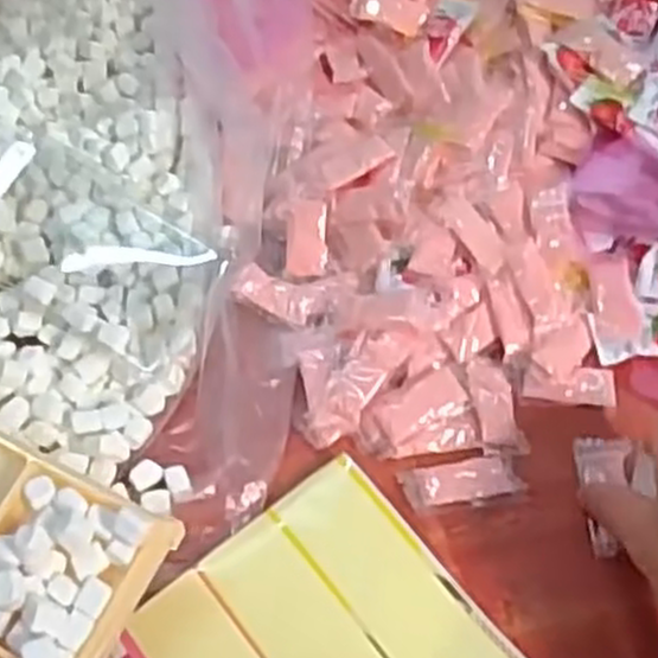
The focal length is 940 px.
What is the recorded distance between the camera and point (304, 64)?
521mm

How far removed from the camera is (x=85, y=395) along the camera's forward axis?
0.44 meters

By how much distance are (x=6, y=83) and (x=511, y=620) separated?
1.279ft

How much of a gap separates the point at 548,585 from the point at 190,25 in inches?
13.72

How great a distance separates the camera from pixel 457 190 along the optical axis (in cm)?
48.9

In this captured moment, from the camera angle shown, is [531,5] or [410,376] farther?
[531,5]

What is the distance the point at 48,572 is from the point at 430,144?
0.948 ft

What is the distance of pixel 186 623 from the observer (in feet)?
1.30

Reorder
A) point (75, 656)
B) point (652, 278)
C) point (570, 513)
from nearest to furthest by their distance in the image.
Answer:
point (75, 656) < point (570, 513) < point (652, 278)

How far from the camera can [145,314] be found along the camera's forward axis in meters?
0.46

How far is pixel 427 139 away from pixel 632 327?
0.14m

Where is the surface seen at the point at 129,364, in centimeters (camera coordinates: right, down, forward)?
(-9.5, 1.7, 44.3)

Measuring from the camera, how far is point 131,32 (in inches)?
21.81

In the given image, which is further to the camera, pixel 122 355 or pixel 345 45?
pixel 345 45

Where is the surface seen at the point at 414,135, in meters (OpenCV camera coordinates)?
(0.045, -0.103, 0.502)

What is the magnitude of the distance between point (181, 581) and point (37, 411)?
103mm

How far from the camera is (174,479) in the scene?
427 mm

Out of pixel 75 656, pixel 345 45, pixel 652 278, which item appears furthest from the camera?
pixel 345 45

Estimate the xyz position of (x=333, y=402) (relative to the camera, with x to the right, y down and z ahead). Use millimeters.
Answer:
(2, 34, 442)

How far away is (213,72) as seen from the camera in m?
0.51

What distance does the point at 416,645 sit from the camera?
0.40 m

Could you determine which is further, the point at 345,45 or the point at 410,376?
the point at 345,45

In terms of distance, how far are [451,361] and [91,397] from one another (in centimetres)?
17.3
